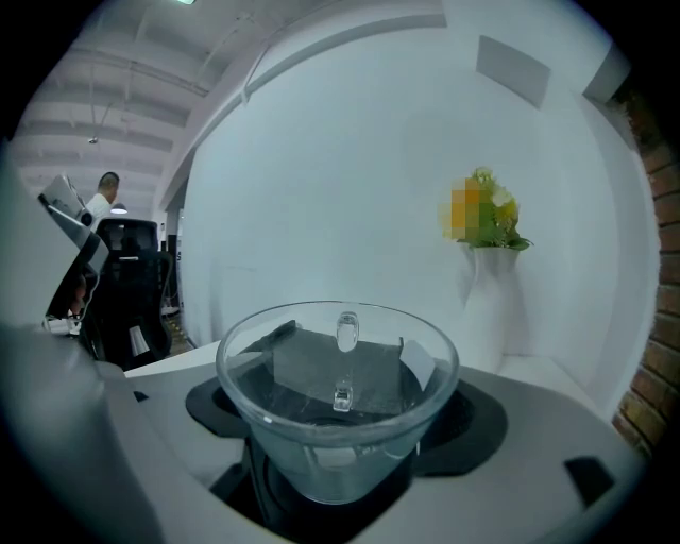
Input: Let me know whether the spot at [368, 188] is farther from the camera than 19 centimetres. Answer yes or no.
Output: Yes.
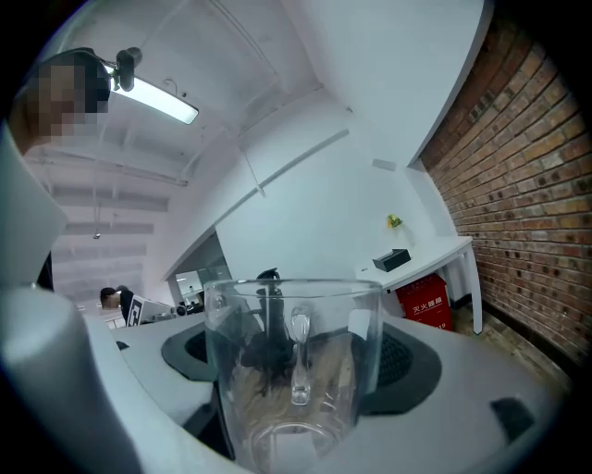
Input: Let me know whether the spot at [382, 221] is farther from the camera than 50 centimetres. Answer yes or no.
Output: Yes.
